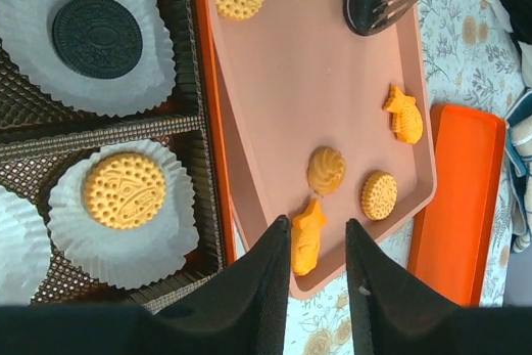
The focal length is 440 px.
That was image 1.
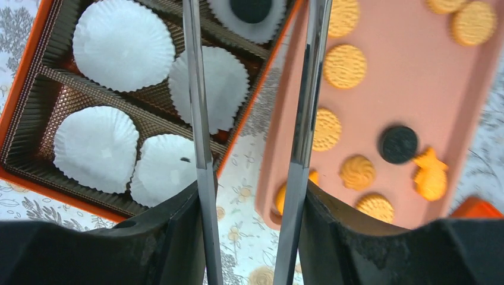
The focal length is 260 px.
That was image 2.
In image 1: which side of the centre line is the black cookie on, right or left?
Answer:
Right
